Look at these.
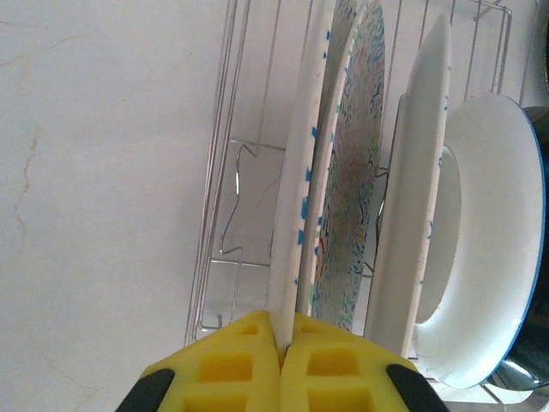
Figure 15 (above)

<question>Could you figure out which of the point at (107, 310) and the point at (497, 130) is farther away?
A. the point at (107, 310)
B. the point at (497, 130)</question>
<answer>A</answer>
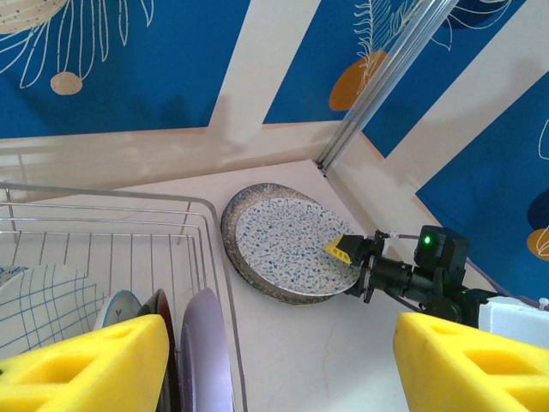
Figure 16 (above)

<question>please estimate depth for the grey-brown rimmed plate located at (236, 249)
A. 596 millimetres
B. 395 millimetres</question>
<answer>A</answer>
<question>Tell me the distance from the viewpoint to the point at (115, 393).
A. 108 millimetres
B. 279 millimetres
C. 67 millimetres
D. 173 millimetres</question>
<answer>C</answer>
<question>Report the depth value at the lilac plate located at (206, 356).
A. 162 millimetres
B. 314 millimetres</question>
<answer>B</answer>
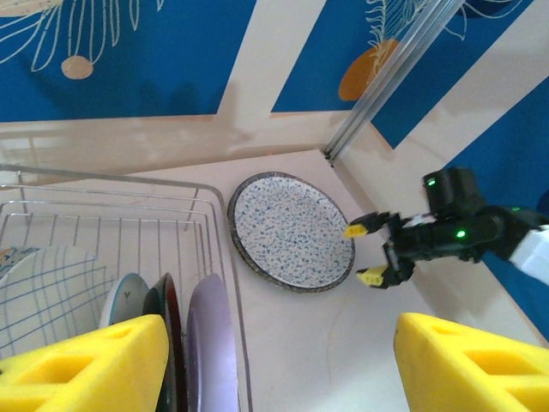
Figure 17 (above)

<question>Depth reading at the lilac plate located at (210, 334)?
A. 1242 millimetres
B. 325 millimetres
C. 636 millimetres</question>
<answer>B</answer>
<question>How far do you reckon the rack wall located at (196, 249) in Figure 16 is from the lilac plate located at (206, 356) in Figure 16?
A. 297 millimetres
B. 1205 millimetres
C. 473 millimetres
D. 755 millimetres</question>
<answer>A</answer>
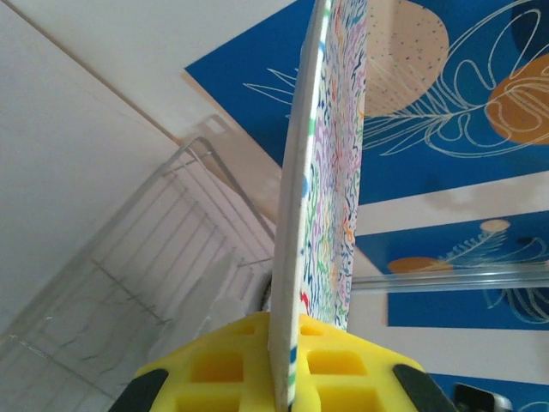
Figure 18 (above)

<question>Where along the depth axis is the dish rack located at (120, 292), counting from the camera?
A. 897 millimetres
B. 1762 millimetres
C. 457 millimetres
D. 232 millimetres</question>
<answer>C</answer>
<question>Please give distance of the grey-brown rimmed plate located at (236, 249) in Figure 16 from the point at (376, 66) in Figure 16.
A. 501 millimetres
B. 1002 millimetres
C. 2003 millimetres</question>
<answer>A</answer>
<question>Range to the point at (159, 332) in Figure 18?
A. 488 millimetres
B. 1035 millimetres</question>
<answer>A</answer>
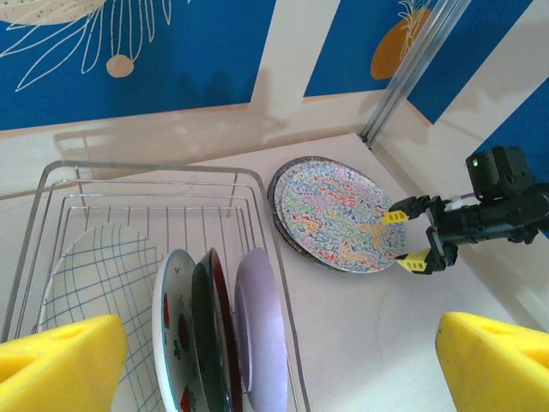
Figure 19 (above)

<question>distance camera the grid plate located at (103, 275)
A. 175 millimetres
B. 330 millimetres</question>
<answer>B</answer>
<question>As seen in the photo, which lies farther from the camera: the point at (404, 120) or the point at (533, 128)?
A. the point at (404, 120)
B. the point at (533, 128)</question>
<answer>A</answer>
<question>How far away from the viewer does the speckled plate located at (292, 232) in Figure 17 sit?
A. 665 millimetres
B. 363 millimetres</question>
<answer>A</answer>
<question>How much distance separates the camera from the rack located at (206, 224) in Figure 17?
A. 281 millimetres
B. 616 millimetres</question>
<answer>B</answer>
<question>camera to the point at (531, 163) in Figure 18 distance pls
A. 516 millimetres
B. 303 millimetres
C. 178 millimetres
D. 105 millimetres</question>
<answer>A</answer>
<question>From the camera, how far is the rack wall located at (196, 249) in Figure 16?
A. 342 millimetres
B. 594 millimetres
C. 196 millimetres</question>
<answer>B</answer>
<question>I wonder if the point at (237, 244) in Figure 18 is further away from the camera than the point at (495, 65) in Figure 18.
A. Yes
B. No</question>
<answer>A</answer>
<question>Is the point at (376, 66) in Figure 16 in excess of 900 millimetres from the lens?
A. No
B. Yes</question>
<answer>A</answer>
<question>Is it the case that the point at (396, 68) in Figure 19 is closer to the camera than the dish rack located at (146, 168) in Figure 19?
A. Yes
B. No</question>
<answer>B</answer>
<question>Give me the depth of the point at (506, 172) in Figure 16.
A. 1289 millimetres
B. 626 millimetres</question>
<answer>B</answer>
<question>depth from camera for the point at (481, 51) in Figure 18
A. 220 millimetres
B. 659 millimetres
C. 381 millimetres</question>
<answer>C</answer>
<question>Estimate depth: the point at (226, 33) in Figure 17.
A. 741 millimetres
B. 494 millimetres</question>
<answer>B</answer>
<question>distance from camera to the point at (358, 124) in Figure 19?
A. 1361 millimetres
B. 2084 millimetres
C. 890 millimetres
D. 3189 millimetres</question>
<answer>C</answer>
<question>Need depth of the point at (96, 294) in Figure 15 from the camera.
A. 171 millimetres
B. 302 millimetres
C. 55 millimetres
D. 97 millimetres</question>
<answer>B</answer>
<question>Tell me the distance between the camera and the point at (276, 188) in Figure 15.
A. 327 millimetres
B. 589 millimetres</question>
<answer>A</answer>
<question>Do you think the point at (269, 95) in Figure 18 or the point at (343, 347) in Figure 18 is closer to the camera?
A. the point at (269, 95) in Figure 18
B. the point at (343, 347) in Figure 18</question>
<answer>B</answer>
